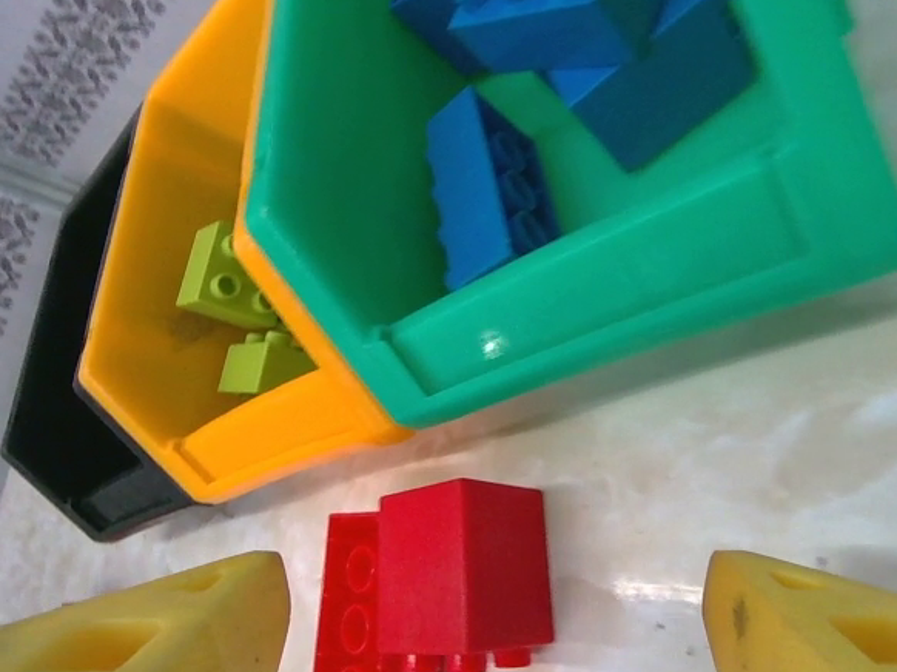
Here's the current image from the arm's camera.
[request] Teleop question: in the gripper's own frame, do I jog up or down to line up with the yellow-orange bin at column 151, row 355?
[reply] down
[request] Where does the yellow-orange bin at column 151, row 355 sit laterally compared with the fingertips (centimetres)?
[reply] left by 12.9
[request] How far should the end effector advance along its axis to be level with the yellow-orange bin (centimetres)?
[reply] 13.6
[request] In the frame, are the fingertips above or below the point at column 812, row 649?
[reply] above
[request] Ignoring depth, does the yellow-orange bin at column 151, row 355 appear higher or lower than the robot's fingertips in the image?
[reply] higher
